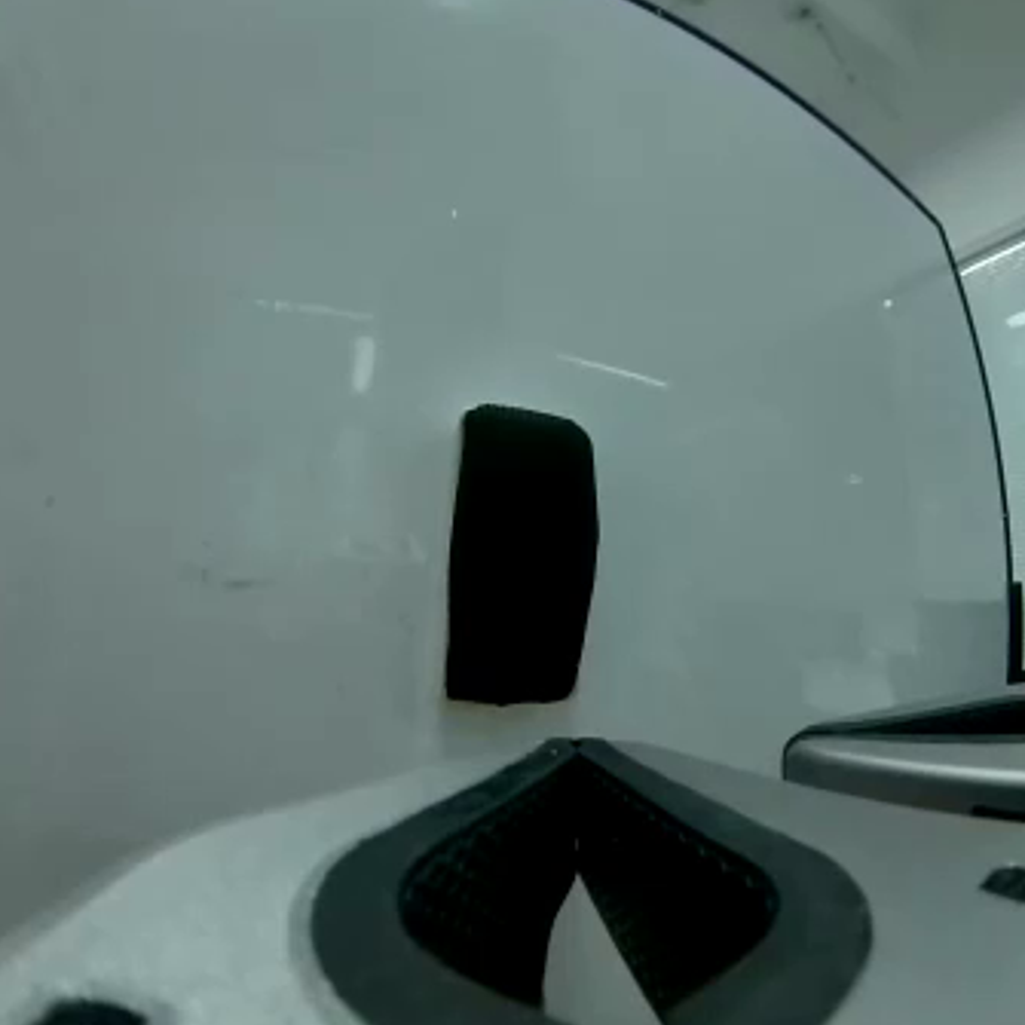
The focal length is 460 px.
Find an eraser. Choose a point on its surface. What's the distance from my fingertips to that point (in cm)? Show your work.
Where the fingertips would meet: at (602, 729), depth ≈ 11.0 cm
Eraser: at (524, 552), depth ≈ 17.9 cm
Ahead = object depth - fingertip depth = 17.9 - 11.0 = 6.9 cm
Right of the fingertips ≈ -2.6 cm
Down from the fingertips ≈ -4.0 cm
Total distance = sqrt(ahead^2 + right^2 + down^2) = sqrt(6.9^2 + (-2.6)^2 + (-4.0)^2) = 8.4 cm
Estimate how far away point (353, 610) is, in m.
0.159
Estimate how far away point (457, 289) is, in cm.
19.2
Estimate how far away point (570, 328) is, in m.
0.214
